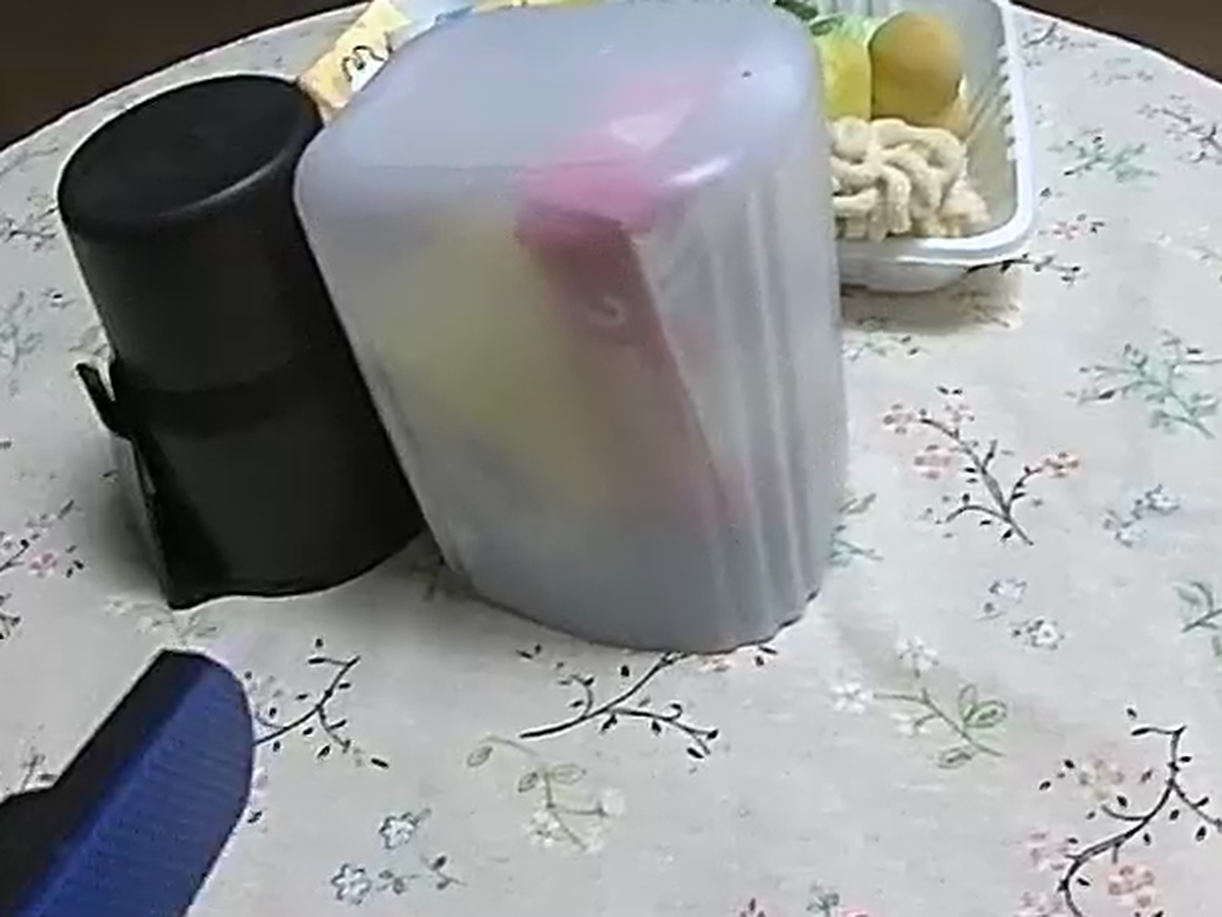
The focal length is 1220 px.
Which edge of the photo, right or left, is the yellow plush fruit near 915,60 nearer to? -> right
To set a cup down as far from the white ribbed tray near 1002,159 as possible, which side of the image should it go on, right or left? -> left
